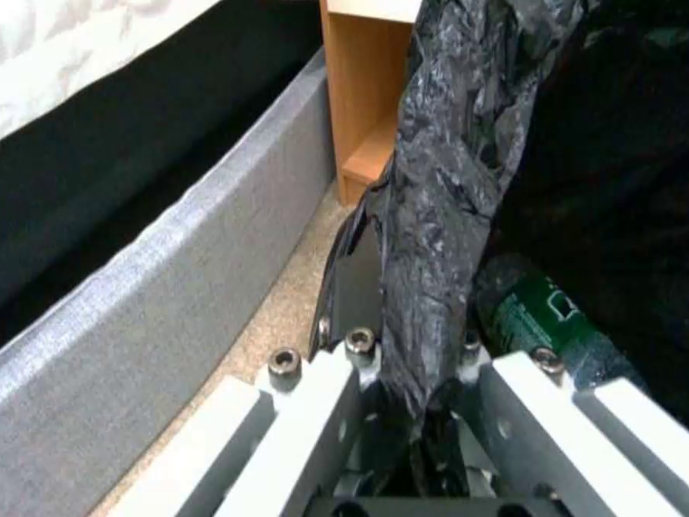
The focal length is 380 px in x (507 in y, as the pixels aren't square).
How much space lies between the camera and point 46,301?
394mm

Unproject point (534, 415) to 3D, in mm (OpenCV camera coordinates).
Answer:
(37, 23, 72)

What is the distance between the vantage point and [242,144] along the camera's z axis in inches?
21.49

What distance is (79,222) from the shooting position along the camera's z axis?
0.402m

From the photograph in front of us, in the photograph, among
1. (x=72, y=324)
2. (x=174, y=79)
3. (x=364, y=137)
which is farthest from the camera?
(x=364, y=137)

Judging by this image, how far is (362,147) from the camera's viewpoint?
0.719m

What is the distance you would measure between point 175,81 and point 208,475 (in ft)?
1.522

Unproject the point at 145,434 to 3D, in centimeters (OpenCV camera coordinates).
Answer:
(-25.1, 16.7, 47.9)

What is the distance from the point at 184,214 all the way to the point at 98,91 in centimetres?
13.2

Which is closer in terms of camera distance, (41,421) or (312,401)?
(312,401)

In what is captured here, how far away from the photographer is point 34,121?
1.125 feet

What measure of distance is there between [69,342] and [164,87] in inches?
9.16

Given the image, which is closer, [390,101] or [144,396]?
[144,396]

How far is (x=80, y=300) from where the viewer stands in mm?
396

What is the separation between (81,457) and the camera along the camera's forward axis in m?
0.421

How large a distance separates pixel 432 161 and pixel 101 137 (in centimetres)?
42.2

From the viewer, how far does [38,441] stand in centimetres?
38.0

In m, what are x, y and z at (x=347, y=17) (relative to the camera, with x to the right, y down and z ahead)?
(0.005, -0.287, 0.589)

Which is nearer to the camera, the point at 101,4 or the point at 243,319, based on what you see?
the point at 101,4

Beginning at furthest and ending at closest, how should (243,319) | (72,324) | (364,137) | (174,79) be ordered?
(364,137), (243,319), (174,79), (72,324)

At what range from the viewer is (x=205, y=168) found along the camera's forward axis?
1.687 feet

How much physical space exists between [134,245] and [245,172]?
15.6cm

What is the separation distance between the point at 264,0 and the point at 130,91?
0.238 metres
